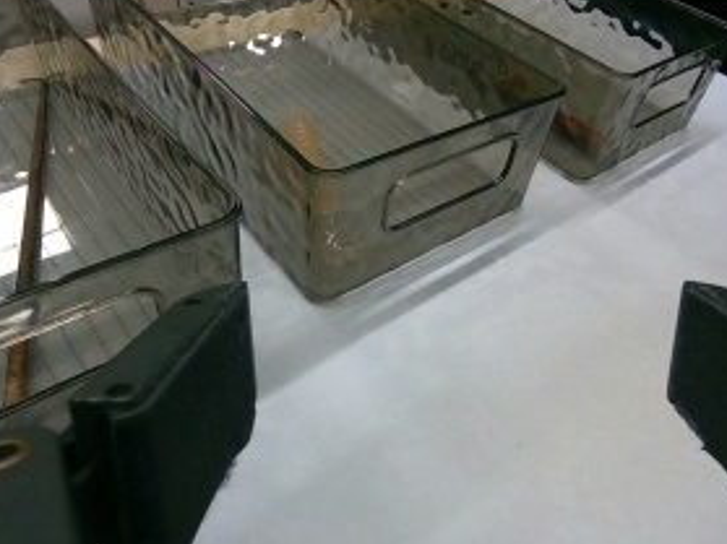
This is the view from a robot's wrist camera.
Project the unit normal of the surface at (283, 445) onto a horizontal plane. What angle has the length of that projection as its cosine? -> 90 deg.
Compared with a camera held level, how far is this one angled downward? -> 46 deg.
